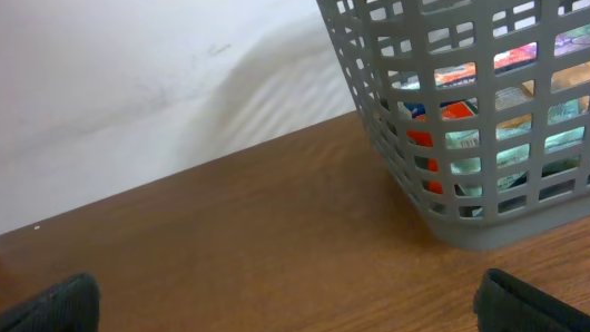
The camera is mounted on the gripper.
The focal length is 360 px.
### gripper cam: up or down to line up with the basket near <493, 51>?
up

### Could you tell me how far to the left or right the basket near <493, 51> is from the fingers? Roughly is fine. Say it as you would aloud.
right eleven centimetres

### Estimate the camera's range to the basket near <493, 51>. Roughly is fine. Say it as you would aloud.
twenty centimetres

